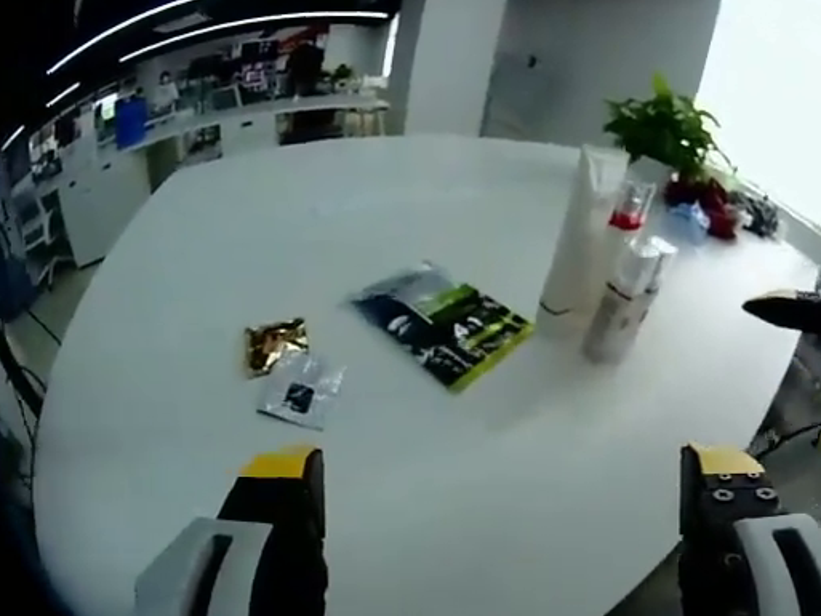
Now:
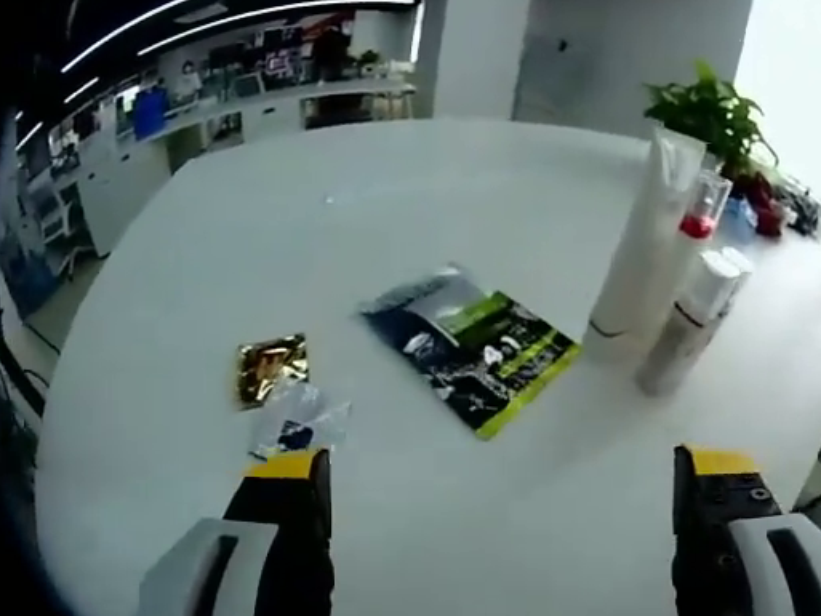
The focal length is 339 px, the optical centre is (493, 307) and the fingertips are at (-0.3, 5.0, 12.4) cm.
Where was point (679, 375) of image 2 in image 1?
[620, 346]
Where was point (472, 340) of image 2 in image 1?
[444, 319]
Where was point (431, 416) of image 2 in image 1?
[411, 378]
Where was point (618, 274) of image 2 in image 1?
[560, 261]
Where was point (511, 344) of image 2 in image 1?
[476, 323]
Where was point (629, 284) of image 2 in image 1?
[569, 268]
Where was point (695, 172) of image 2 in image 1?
[621, 176]
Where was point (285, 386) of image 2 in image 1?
[289, 357]
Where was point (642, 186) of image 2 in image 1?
[574, 190]
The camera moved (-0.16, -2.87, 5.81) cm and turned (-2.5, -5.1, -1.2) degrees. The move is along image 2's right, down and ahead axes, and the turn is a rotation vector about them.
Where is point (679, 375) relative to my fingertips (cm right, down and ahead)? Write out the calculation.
In image 1: (620, 346)
Lens distortion: too large to triangulate
Estimated depth ≈ 23.5 cm
Right of the camera ≈ 14.7 cm
Down from the camera ≈ 5.4 cm
Offset = (right, down, depth) - fingertips = (14.7, 5.4, 23.5) - (-0.3, 5.0, 12.4) = (15.0, 0.4, 11.1) cm
Is that point where the fingertips would close? no
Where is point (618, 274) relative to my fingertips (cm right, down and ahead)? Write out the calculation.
In image 1: (560, 261)
Lens distortion: small
With the camera's turn undone = (560, 261) rotated by (2.5, 5.1, 1.2) degrees = (594, 246)
Disparity in y = 246 - 274 = -28 px
Pixels from centre = 246 - 307 = -61 px
Depth = (focal length * move down - pixels from centre * move ahead) / disparity = (339 * (-2.87) - (-61) * 5.81) / (-28) = (-972.93 - (-354.41)) / (-28) = -618.52 / (-28) = 22.1 cm
Right of the camera ≈ 8.6 cm
Down from the camera ≈ -2.3 cm
Offset = (right, down, depth) - fingertips = (8.6, -2.3, 22.1) - (-0.3, 5.0, 12.4) = (8.9, -7.3, 9.7) cm
Is that point where the fingertips would close? no
